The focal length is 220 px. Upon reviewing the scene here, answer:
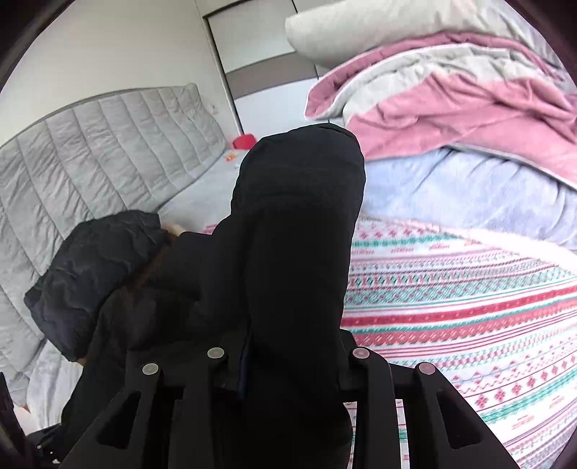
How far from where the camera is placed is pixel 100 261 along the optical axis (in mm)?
313

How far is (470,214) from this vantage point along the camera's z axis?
0.884 ft

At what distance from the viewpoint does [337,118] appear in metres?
0.353

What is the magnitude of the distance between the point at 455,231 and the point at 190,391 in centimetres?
40.5

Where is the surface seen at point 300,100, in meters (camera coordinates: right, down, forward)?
(0.093, -1.300, 1.590)

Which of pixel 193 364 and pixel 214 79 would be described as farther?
pixel 214 79

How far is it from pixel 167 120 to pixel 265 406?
4.235ft

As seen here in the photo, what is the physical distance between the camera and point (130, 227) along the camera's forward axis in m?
0.392

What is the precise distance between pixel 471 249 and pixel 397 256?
0.142m

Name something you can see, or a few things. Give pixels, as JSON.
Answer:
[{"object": "grey padded headboard", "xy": [90, 152]}]

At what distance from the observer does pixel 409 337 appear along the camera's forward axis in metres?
0.233

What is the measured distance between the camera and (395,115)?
0.812 feet

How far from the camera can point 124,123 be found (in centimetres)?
64.9

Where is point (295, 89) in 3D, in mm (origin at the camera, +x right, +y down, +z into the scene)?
(46, -1386, 1532)

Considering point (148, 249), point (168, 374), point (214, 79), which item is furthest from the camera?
point (214, 79)

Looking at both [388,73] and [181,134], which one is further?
[181,134]

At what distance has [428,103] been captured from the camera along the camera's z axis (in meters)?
0.214

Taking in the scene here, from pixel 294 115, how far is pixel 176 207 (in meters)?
1.428
